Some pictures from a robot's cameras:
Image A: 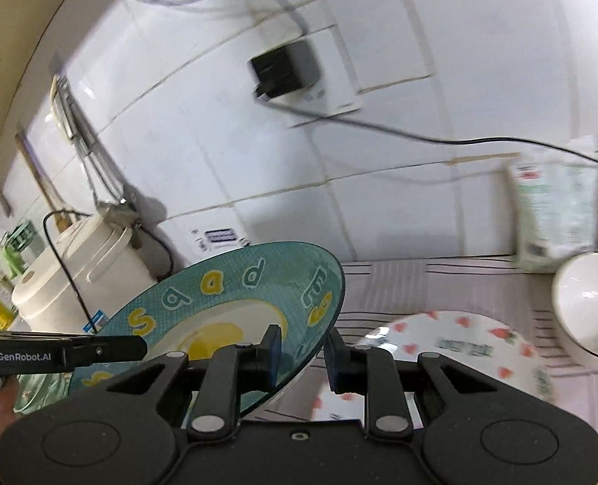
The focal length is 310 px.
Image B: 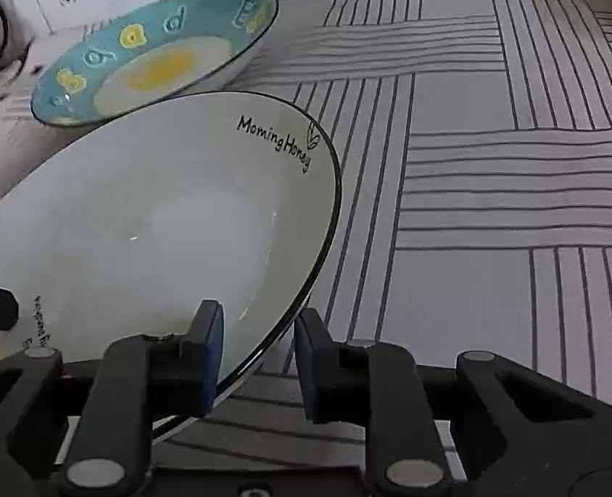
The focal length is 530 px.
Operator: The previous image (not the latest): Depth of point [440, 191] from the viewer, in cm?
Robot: It's 31.4 cm away.
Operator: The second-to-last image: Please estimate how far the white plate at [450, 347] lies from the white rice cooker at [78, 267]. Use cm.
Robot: roughly 48.3 cm
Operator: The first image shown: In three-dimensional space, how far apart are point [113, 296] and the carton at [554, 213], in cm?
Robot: My estimate is 58.4 cm.
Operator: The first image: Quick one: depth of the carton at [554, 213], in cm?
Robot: Approximately 22.7 cm.
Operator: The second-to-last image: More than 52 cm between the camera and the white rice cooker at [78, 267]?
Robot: Nope.
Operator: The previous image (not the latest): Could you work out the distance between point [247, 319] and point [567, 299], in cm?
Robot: It's about 27.9 cm.
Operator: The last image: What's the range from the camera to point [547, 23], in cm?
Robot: Estimated at 31.2 cm.
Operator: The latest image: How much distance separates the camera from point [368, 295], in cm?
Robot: 20.4 cm, roughly.
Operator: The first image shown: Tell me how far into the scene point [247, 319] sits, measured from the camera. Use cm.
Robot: It's roughly 19.1 cm from the lens.
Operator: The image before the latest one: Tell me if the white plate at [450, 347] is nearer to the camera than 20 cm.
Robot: Nope.
